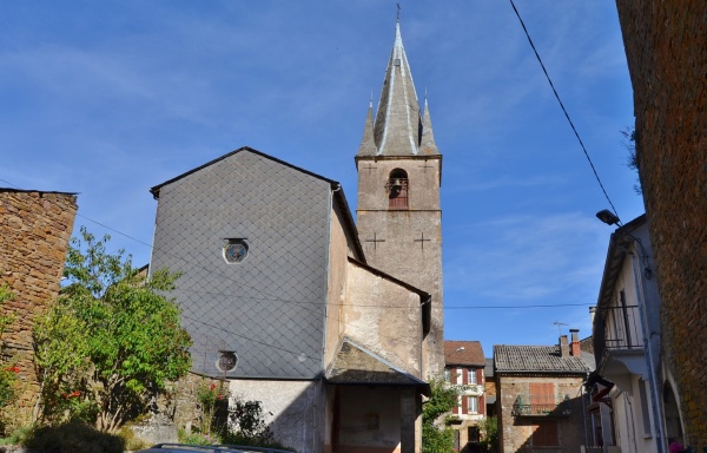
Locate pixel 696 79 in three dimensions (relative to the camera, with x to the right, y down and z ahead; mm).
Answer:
(2792, -1193, 4820)

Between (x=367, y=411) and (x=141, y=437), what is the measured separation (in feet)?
30.6

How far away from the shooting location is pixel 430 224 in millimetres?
29516

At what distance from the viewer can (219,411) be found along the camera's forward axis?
15.1m

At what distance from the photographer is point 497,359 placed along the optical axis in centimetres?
4091

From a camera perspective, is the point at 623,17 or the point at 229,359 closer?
the point at 623,17

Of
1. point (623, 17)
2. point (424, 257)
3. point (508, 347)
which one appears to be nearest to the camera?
point (623, 17)

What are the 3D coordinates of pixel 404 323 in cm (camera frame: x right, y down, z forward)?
(174, 330, 2011)

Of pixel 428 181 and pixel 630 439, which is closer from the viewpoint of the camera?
pixel 630 439

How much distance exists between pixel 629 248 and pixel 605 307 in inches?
200

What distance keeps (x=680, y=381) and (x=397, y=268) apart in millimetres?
21666

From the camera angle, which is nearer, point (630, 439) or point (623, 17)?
point (623, 17)

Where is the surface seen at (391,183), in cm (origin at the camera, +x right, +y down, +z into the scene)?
(202, -226, 3122)

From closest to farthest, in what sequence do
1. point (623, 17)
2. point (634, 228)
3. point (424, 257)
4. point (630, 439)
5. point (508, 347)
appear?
point (623, 17), point (634, 228), point (630, 439), point (424, 257), point (508, 347)

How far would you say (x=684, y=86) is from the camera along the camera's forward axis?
524 centimetres

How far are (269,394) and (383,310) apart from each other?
233 inches

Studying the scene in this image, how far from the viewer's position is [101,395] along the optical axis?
11664mm

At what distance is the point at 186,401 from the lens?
559 inches

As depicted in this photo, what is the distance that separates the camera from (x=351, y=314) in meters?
20.4

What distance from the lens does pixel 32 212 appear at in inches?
381

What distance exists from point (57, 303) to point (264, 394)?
708 centimetres

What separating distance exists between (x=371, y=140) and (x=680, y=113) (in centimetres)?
2769

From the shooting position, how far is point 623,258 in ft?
45.1
